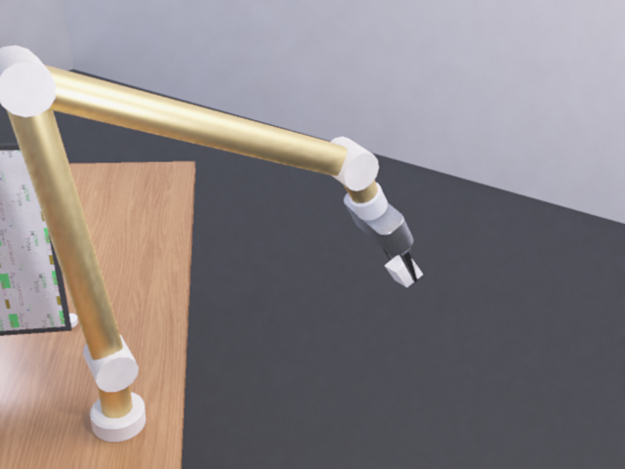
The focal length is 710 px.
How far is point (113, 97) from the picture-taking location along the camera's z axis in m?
0.846

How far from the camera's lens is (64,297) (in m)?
1.154

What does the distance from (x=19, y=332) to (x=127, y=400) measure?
0.244 metres

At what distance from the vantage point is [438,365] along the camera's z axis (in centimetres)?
245.5

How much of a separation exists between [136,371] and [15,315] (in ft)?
0.858

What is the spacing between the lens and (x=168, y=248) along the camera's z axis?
1.565 meters

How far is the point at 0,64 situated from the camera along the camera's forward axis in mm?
773

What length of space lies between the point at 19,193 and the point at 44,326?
248 millimetres

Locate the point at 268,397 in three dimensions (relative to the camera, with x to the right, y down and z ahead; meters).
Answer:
(-0.144, 0.527, 2.295)

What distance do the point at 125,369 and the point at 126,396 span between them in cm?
6.4

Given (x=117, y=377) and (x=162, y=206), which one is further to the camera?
(x=162, y=206)

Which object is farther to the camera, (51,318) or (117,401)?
(51,318)

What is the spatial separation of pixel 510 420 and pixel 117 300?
1.396 m

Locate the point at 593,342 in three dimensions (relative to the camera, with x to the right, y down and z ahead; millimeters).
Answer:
(1028, 395, 2596)

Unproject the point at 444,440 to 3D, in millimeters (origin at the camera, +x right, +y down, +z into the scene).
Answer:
(404, 628, 2164)

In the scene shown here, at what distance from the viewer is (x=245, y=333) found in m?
2.569

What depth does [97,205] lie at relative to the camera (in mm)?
1721

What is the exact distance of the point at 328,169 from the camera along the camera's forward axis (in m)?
1.057

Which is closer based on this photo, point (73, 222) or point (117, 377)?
point (73, 222)

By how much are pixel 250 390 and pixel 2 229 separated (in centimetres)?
137.5

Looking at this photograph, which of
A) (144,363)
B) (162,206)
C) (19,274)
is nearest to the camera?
(19,274)

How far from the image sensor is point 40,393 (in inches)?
46.05

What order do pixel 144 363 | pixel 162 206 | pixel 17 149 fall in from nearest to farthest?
1. pixel 17 149
2. pixel 144 363
3. pixel 162 206
